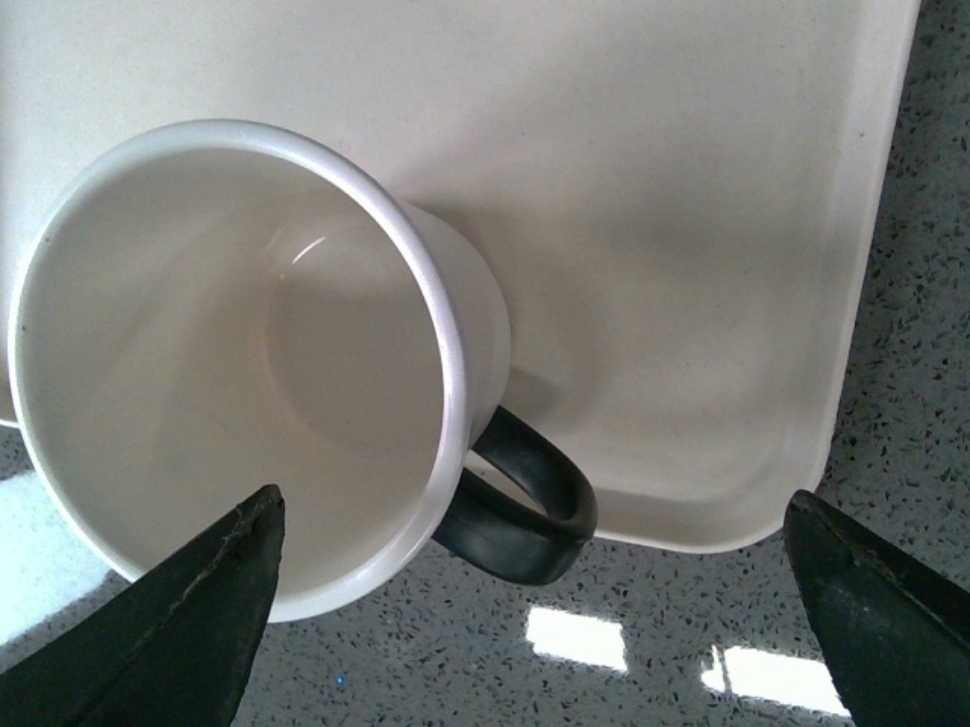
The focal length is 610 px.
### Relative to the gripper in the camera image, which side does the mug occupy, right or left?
Left.

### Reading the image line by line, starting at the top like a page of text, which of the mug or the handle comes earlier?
The mug.

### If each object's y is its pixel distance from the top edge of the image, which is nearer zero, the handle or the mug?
The mug.

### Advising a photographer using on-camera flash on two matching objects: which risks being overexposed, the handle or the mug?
The handle.

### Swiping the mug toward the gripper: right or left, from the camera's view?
Right.

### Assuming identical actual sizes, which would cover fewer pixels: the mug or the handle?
The mug.

